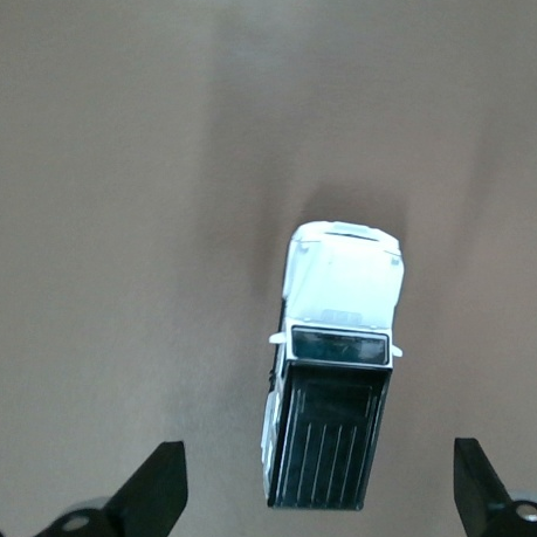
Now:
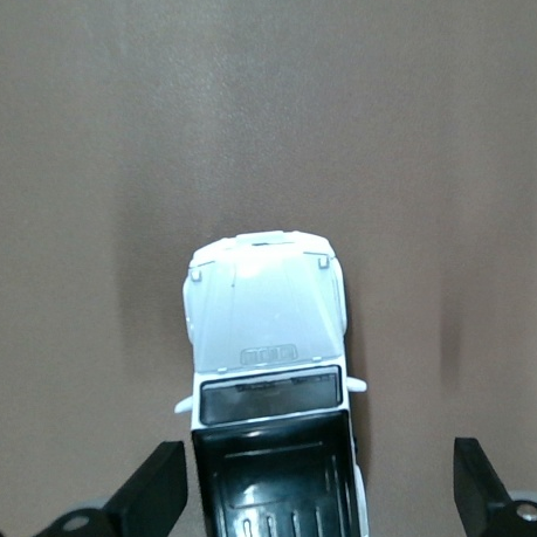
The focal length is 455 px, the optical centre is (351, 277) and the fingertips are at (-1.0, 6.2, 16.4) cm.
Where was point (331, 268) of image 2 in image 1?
[398, 266]
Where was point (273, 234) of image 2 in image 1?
[361, 228]
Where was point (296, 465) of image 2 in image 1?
[349, 396]
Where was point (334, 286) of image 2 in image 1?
[396, 278]
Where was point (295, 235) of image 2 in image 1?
[377, 233]
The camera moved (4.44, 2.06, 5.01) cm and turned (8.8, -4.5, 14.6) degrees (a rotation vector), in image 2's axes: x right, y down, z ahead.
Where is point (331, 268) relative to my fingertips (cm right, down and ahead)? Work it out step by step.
Same point in image 1: (398, 266)
Lens distortion: small
Without the rotation = (398, 266) rotated by (-8.8, 4.5, -14.6) degrees = (439, 319)
Shift in x = 439 − 331 = 108 px
Pixels from centre = 439 − 351 = 88 px
Depth = (focal length × move right − pixels from centre × move ahead) / shift = (455 × 4.44 − 88 × 5.01) / 108 = (2020.2 − 440.88) / 108 = 1579.32 / 108 = 14.6 cm
Right of the camera = (x − centre x) × depth / focal length = (331 − 351) × 14.6 / 455 = -0.6 cm
Down from the camera = (y − centre y) × depth / focal length = (268 − 277) × 14.6 / 455 = -0.3 cm
Offset = (right, down, depth) − fingertips = (-0.6, -0.3, 14.6) − (-1.0, 6.2, 16.4) = (0.4, -6.5, -1.8) cm
Is that point where the fingertips would close? no
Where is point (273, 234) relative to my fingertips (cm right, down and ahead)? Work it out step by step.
Same point in image 1: (361, 228)
Lens distortion: small
Without the rotation = (361, 228) rotated by (-8.8, 4.5, -14.6) degrees = (393, 292)
Shift in x = 393 − 273 = 120 px
Pixels from centre = 393 − 351 = 42 px
Depth = (focal length × move right − pixels from centre × move ahead) / shift = (455 × 4.44 − 42 × 5.01) / 120 = (2020.2 − 210.42) / 120 = 1809.78 / 120 = 15.1 cm
Right of the camera = (x − centre x) × depth / focal length = (273 − 351) × 15.1 / 455 = -2.6 cm
Down from the camera = (y − centre y) × depth / focal length = (234 − 277) × 15.1 / 455 = -1.4 cm
Offset = (right, down, depth) − fingertips = (-2.6, -1.4, 15.1) − (-1.0, 6.2, 16.4) = (-1.6, -7.6, -1.3) cm
Is that point where the fingertips would close? no
